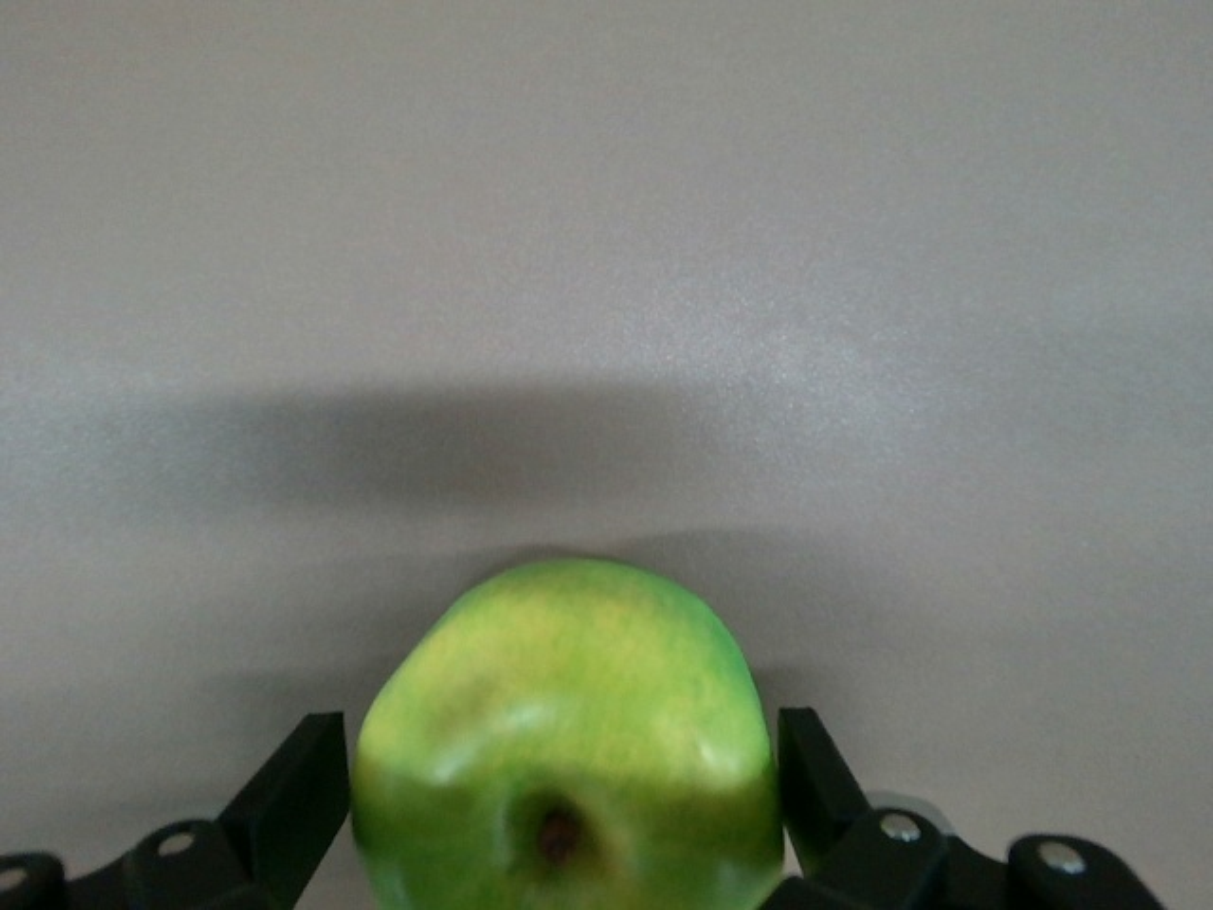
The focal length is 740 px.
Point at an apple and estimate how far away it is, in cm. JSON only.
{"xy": [561, 753], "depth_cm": 11.9}
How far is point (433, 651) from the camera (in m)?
0.13
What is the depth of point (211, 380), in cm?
17.9
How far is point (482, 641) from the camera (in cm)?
12.9
